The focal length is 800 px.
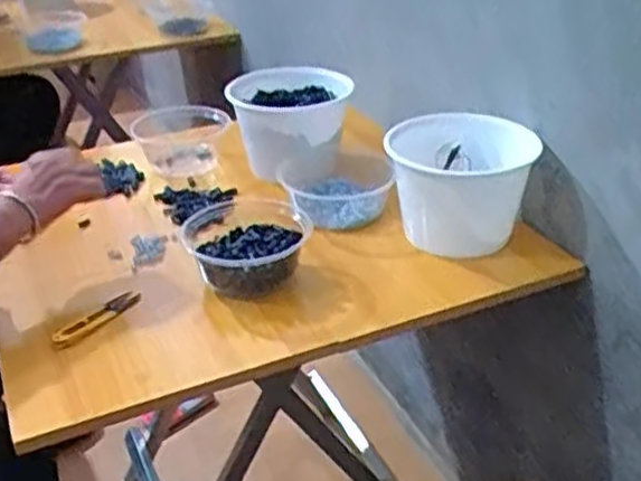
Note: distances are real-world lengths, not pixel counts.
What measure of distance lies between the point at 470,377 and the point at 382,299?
446 mm

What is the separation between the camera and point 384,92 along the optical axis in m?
1.278

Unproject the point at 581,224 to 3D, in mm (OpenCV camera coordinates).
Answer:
(295, -18, 903)

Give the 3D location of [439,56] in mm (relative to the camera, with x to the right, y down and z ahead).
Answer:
(180, -279, 1206)

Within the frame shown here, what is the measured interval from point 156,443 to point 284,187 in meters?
0.559

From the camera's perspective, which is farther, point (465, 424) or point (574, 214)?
point (465, 424)

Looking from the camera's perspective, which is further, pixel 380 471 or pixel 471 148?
pixel 380 471

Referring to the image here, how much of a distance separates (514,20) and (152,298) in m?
0.509

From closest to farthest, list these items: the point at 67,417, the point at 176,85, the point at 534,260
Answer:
the point at 67,417 → the point at 534,260 → the point at 176,85

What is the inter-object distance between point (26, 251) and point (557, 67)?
27.58 inches

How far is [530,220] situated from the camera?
0.943 m

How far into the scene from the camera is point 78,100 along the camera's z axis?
2186mm

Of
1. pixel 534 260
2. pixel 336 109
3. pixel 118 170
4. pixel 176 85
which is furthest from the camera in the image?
pixel 176 85

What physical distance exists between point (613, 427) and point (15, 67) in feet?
4.805

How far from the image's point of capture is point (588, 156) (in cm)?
83.4

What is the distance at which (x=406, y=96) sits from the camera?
49.92 inches

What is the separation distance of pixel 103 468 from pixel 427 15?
88.5 centimetres

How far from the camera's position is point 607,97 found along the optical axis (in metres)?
0.785

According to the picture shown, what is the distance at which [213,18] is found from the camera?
5.499 ft

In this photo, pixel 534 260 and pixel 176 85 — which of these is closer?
pixel 534 260

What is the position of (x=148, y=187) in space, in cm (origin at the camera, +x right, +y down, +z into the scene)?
(-25.3, -7.8, 116.9)

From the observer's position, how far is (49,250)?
42.10 inches

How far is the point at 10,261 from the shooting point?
1.058 metres
